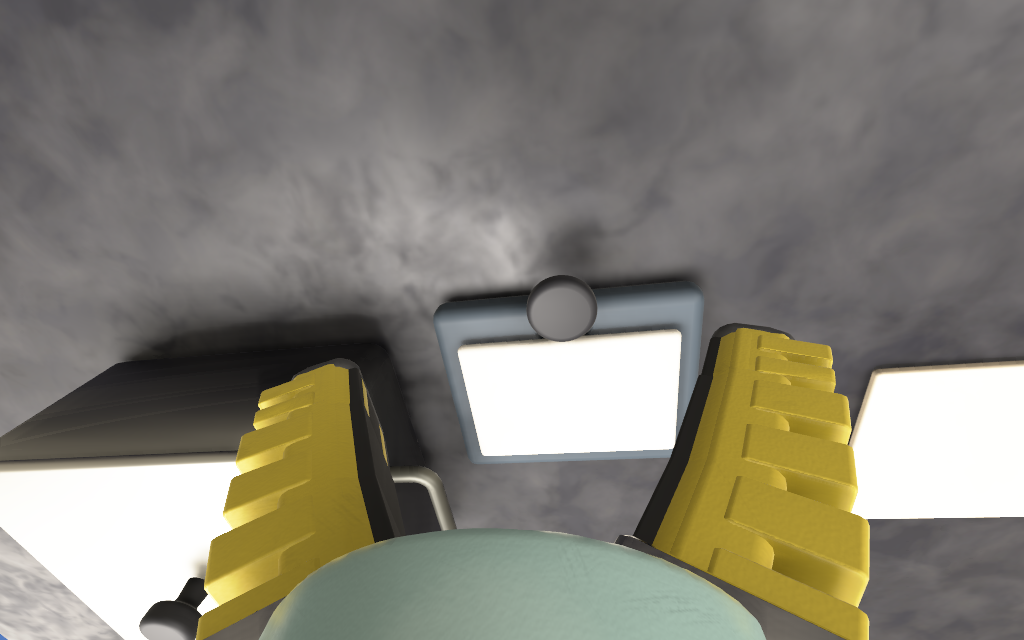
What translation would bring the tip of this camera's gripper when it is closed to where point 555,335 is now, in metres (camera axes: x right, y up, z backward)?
(0.017, 0.014, -0.101)

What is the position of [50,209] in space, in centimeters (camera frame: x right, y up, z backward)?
(-28.7, 6.9, -26.2)

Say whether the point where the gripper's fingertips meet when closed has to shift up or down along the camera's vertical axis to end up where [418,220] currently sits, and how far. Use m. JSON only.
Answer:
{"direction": "up", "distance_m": 0.080}

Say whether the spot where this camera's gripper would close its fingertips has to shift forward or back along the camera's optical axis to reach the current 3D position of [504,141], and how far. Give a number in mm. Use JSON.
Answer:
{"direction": "forward", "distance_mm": 105}

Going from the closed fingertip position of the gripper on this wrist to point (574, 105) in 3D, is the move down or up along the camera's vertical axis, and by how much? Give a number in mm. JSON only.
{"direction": "up", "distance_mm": 129}

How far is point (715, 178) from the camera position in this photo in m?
0.222

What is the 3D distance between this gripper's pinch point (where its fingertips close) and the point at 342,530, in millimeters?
60

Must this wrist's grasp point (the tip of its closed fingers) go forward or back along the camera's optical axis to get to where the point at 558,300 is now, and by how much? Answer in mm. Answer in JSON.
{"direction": "forward", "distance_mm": 92}

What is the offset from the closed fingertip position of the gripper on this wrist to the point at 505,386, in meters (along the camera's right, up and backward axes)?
(-0.009, -0.019, -0.144)

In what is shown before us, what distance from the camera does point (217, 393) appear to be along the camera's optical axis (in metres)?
0.254

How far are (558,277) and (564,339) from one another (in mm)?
33

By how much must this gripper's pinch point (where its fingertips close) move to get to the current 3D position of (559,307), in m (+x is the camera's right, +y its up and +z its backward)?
(0.018, 0.028, -0.094)

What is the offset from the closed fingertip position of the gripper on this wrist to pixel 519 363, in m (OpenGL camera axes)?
(-0.001, -0.004, -0.135)

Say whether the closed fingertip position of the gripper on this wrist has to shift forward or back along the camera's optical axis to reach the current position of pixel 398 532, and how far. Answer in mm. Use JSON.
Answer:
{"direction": "back", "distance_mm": 32}

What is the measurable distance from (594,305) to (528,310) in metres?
0.033

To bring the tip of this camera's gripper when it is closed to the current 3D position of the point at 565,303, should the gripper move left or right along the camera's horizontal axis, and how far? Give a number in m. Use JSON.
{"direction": "right", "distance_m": 0.021}

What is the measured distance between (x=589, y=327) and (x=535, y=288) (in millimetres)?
34

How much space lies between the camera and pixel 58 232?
0.269 metres

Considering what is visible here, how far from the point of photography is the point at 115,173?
0.247 m

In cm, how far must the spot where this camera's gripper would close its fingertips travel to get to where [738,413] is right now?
5.4
